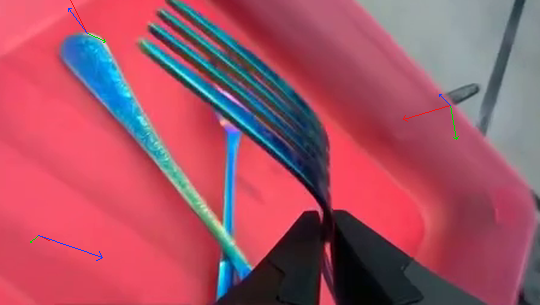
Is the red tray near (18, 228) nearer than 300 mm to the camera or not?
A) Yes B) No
A) Yes
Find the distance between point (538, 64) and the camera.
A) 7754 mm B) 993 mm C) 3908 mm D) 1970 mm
D) 1970 mm
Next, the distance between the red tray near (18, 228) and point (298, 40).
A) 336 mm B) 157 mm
B) 157 mm
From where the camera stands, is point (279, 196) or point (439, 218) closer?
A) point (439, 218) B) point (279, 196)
B) point (279, 196)
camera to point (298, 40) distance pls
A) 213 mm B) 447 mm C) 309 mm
A) 213 mm
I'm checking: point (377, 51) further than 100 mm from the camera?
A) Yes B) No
A) Yes
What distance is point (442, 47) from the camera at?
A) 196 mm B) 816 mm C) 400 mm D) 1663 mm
D) 1663 mm
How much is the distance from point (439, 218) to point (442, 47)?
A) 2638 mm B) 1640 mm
B) 1640 mm
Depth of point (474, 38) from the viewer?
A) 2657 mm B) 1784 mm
B) 1784 mm
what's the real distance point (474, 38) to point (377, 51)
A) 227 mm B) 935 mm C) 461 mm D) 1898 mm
D) 1898 mm
